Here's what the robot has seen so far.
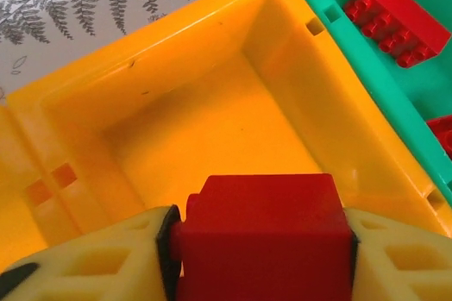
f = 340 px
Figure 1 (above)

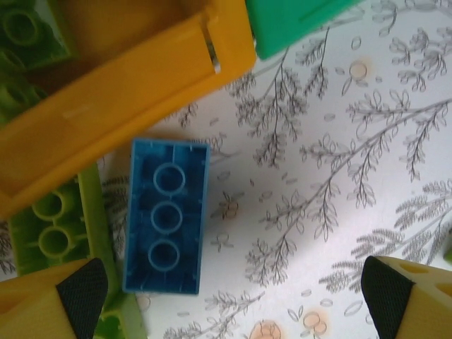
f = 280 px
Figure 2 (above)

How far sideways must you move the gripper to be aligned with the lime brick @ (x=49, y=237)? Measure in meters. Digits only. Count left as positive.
0.078
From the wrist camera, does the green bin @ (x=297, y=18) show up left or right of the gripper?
right
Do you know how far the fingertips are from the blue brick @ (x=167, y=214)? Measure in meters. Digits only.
0.040
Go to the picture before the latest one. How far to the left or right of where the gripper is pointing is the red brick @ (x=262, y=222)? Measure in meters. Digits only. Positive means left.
-0.001
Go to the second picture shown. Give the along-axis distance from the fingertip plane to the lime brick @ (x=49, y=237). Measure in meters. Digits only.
0.021
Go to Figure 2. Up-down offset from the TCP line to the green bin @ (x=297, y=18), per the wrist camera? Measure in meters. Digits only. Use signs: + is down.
-0.078
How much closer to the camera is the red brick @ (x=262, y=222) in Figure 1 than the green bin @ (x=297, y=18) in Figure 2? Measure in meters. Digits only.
0.027
